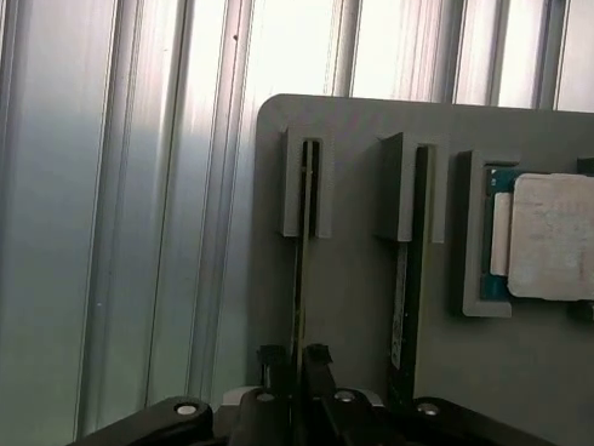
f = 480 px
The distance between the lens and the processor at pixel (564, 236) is 0.168 m.
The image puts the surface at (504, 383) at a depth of 0.181 m.
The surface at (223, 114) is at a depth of 0.173 m.
